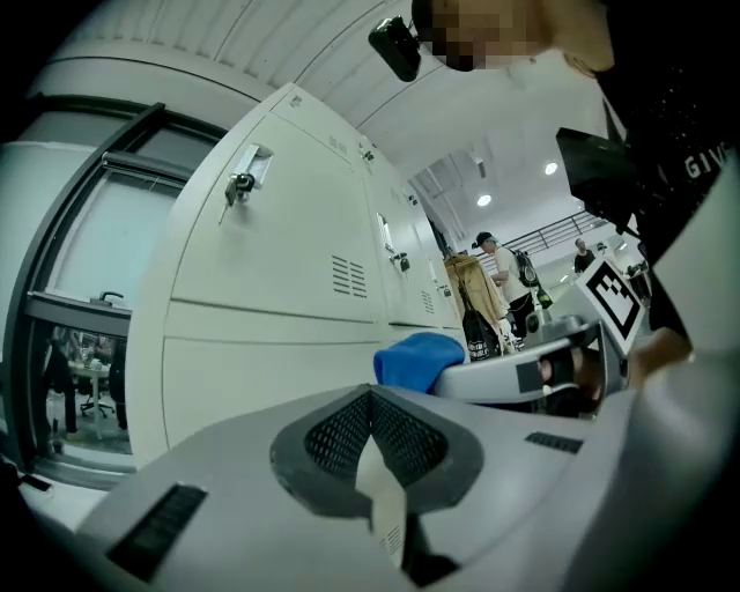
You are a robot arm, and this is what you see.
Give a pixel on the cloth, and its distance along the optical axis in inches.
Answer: (414, 360), 4.8in
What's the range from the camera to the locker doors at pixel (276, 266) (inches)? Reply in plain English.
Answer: Around 7.5in.
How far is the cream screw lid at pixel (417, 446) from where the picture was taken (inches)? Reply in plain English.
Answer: I can't spot any cream screw lid.
